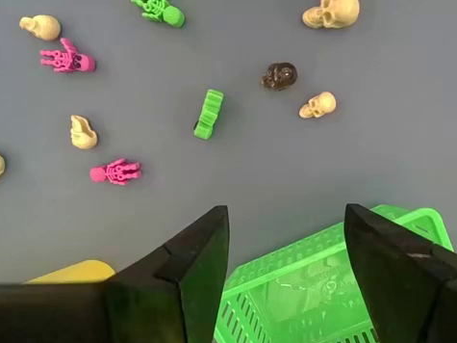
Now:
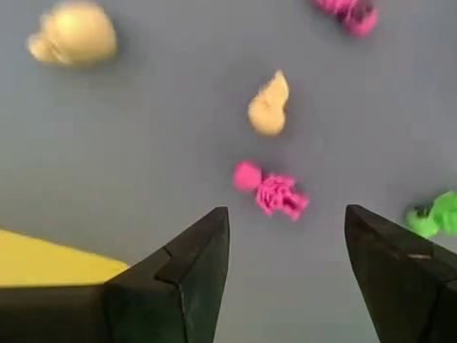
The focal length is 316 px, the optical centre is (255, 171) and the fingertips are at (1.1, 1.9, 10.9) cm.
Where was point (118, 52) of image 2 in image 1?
[10, 161]
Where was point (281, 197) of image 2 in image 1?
[121, 172]
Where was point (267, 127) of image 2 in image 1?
[84, 145]
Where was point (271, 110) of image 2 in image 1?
[80, 136]
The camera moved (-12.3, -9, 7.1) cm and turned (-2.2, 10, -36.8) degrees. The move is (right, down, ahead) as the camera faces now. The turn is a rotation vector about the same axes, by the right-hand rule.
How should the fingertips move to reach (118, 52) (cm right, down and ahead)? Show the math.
Same point in image 1: (10, 161)
Lens distortion: small
Corrected for the turn = (10, 161) rotated by (2.2, -10, 36.8) degrees = (-20, -42)
Shift in x = -20 − 118 = -138 px
Pixels from centre = -20 − 255 = -275 px
Depth = (focal length × move right − pixels from centre × move ahead) / shift = (316 × (-12.3) − (-275) × 7.1) / (-138) = (-3886.8 − (-1952.5)) / (-138) = -1934.3 / (-138) = 14.0 cm
Right of the camera = (x − centre x) × depth / focal length = (118 − 255) × 14.0 / 316 = -6.1 cm
Down from the camera = (y − centre y) × depth / focal length = (52 − 171) × 14.0 / 316 = -5.3 cm
From the fingertips = (right, down, depth) − fingertips = (-6.1, -5.3, 14.0) − (1.1, 1.9, 10.9) = (-7.2, -7.2, 3.1) cm
Is that point where the fingertips would close? no
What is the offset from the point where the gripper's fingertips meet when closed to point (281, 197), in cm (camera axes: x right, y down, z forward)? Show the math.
Same point in image 1: (121, 172)
Lens distortion: small
Corrected for the turn = (121, 172) rotated by (2.2, -10, 36.8) degrees = (87, 54)
Shift in x = 87 − 281 = -194 px
Pixels from centre = 87 − 255 = -168 px
Depth = (focal length × move right − pixels from centre × move ahead) / shift = (316 × (-12.3) − (-168) × 7.1) / (-194) = (-3886.8 − (-1192.8)) / (-194) = -2694 / (-194) = 13.9 cm
Right of the camera = (x − centre x) × depth / focal length = (281 − 255) × 13.9 / 316 = 1.1 cm
Down from the camera = (y − centre y) × depth / focal length = (197 − 171) × 13.9 / 316 = 1.1 cm
From the fingertips = (right, down, depth) − fingertips = (1.1, 1.1, 13.9) − (1.1, 1.9, 10.9) = (0.0, -0.8, 3.0) cm
Is that point where the fingertips would close? no
